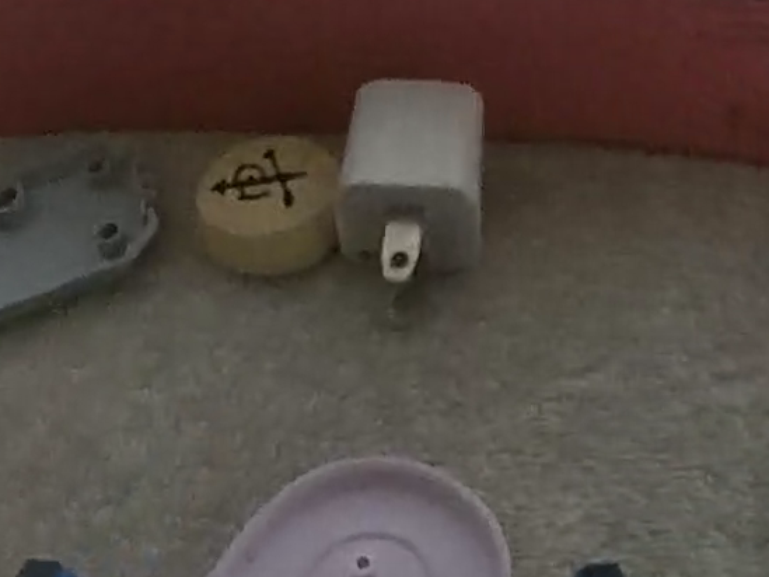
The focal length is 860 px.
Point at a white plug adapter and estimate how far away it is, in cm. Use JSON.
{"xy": [412, 186], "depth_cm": 14.5}
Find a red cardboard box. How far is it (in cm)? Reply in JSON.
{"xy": [423, 69], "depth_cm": 16.8}
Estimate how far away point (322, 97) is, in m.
0.181
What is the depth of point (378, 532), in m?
0.130
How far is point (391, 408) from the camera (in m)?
0.146
